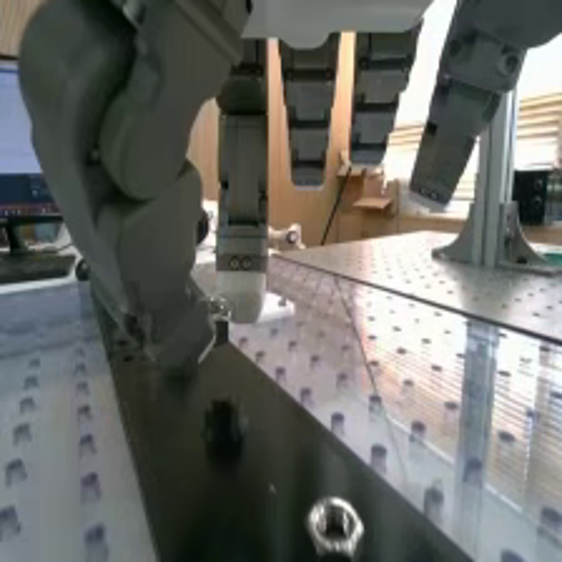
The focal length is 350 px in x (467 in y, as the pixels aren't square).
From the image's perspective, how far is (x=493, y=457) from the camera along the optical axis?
132mm

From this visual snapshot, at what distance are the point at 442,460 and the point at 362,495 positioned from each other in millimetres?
43

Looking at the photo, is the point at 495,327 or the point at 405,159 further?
the point at 405,159

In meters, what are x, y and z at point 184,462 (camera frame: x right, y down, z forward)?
(-0.036, 0.050, 0.124)

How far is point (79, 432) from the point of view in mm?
154

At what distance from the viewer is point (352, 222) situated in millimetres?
3442

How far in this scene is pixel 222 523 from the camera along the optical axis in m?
0.101

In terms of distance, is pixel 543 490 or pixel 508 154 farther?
pixel 508 154

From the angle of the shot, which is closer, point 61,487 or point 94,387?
point 61,487

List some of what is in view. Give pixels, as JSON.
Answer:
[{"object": "larger nut", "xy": [219, 307]}]

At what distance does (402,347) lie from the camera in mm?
223

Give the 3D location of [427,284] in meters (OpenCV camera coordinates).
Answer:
(0.150, 0.004, 0.360)

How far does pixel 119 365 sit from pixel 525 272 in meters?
0.426

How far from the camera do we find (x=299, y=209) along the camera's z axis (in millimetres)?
3296

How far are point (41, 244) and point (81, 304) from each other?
96.6 cm

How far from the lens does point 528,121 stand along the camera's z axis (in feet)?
6.807

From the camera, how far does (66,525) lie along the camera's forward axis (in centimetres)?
11.1

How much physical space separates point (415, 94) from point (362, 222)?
0.965 m
